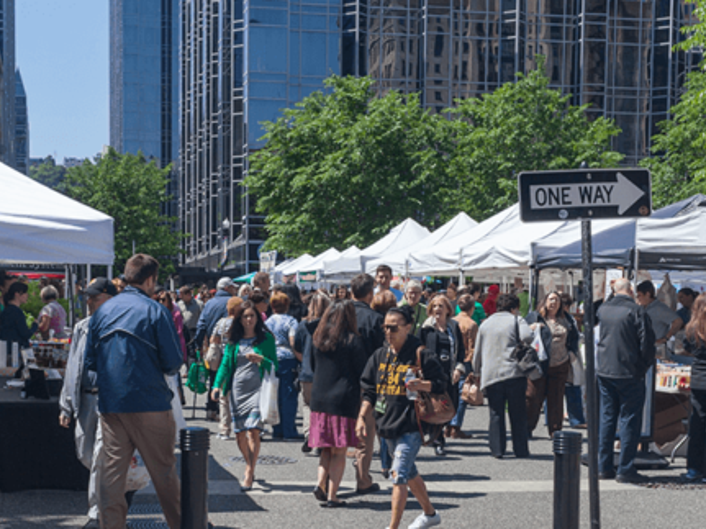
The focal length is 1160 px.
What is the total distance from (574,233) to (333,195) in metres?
24.8

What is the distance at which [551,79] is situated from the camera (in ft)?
180

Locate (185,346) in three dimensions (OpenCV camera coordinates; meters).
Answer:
(-2.60, 1.27, 17.95)

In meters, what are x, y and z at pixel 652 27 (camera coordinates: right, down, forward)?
(14.06, -11.18, 55.76)

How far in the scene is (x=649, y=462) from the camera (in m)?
10.6

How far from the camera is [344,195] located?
124ft

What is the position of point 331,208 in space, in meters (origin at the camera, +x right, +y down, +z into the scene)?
(-0.71, -1.83, 38.18)

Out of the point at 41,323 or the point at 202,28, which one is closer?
the point at 41,323

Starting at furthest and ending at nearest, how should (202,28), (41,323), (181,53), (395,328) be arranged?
1. (181,53)
2. (202,28)
3. (41,323)
4. (395,328)

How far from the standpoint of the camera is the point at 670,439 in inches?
454

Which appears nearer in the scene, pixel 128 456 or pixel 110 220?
pixel 128 456

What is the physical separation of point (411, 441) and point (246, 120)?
4871cm

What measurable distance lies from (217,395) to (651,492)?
168 inches

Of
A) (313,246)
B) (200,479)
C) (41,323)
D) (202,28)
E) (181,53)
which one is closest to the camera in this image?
(200,479)

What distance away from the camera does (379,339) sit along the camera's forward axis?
8793 mm

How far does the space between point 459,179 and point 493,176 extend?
140 cm

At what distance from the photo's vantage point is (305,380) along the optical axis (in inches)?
428

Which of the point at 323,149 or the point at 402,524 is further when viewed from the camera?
the point at 323,149

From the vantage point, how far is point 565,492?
242 inches

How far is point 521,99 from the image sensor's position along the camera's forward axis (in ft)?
128

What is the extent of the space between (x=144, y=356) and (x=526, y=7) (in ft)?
168

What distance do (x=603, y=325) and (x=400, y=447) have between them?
317 centimetres

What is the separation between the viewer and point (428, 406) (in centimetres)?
752
